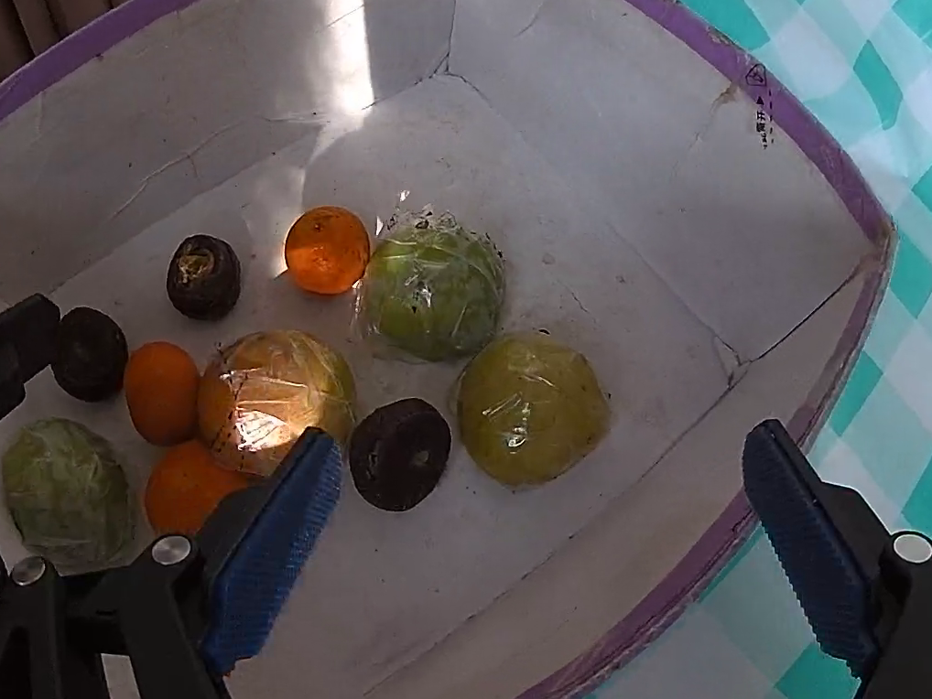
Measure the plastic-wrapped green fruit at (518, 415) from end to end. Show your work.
Real span ≈ 5.8 cm
Endpoints: (470, 454), (587, 361)
Span in pixels = √((587 − 470)² + (454 − 361)²) = 149 px
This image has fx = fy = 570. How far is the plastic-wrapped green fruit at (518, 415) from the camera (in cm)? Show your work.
Distance from the camera = focal length × real span ÷ span in pixels = 570 × 5.8 ÷ 149 = 22.2 cm
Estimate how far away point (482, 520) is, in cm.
20.7
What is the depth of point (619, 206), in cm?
27.9
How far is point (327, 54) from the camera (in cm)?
25.1
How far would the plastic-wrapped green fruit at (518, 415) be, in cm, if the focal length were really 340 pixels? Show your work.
Distance from the camera = focal length × real span ÷ span in pixels = 340 × 5.8 ÷ 149 = 13.2 cm
